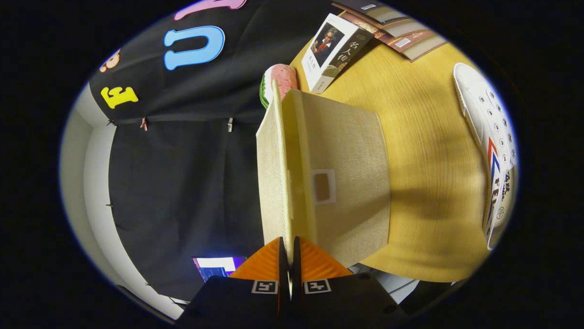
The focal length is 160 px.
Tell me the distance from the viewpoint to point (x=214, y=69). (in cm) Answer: 61.0 cm
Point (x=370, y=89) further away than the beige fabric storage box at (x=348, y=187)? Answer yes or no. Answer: Yes
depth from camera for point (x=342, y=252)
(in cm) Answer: 15.7 cm
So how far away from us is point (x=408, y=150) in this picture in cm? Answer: 20.3 cm
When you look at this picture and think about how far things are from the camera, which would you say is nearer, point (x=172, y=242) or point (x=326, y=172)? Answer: Point (x=326, y=172)
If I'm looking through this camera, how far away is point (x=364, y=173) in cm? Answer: 19.3 cm
